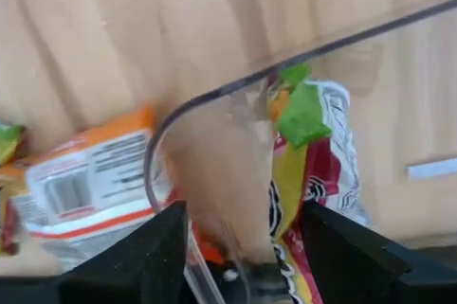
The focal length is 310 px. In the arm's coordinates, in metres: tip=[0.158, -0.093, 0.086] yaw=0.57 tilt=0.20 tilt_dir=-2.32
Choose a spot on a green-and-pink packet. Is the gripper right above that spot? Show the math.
Green-and-pink packet: at (311, 176)
Going straight down, the gripper lands at: (265, 127)
Gap right in the image ~ 0.021 m
Gap up in the image ~ 0.014 m (measured in the arm's xy plane; from this camera angle, the point appears below the landing spot)
Image right, in the arm's axes = (cos(yaw), sin(yaw)) = (cos(0.57), sin(0.57)) = (0.842, 0.540)
Image up, in the arm's axes = (-sin(yaw), cos(yaw)) = (-0.540, 0.842)
Move = gap right * image right + gap up * image up = 0.021 * (0.842, 0.540) + 0.014 * (-0.540, 0.842) = (0.010, 0.023) m
Target = tip + move = (0.158, -0.093) + (0.010, 0.023) = (0.168, -0.070) m
Length of the move = sqrt(0.010**2 + 0.023**2) = 0.025 m
Lined up (within 0.02 m)? 0.025 >= 0.02, so no
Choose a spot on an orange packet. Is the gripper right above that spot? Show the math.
Orange packet: at (88, 190)
Going straight down, the gripper lands at: (265, 127)
Gap right in the image ~ -0.111 m
Gap up in the image ~ -0.039 m
Image right, in the arm's axes = (cos(yaw), sin(yaw)) = (cos(0.57), sin(0.57)) = (0.842, 0.540)
Image up, in the arm's axes = (-sin(yaw), cos(yaw)) = (-0.540, 0.842)
Move = gap right * image right + gap up * image up = -0.111 * (0.842, 0.540) + (-0.039) * (-0.540, 0.842) = (-0.072, -0.093) m
Target = tip + move = (0.158, -0.093) + (-0.072, -0.093) = (0.086, -0.186) m
Length of the move = sqrt((-0.072)**2 + (-0.093)**2) = 0.118 m
Lined up (within 0.02 m)? 0.118 >= 0.02, so no
